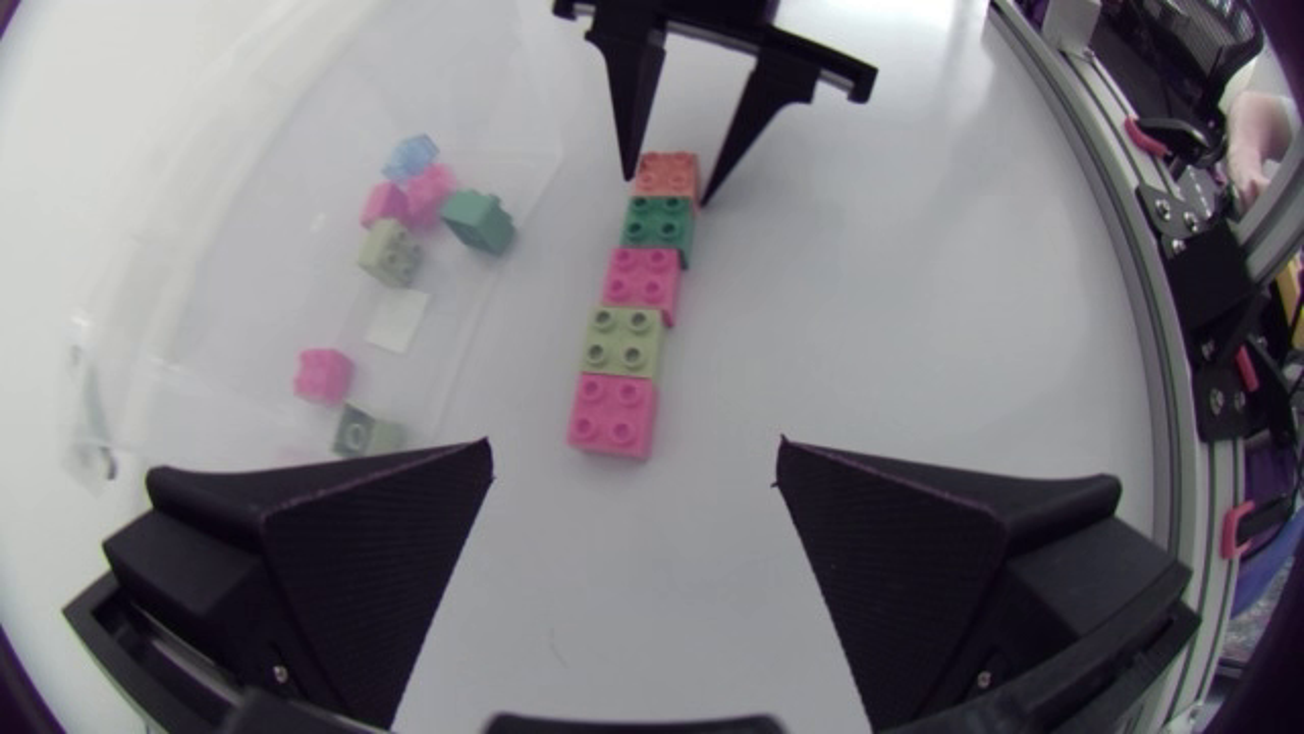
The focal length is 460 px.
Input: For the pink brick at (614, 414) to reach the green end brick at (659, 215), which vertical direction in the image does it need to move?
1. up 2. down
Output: 1. up
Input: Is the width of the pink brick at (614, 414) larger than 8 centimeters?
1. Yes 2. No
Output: 2. No
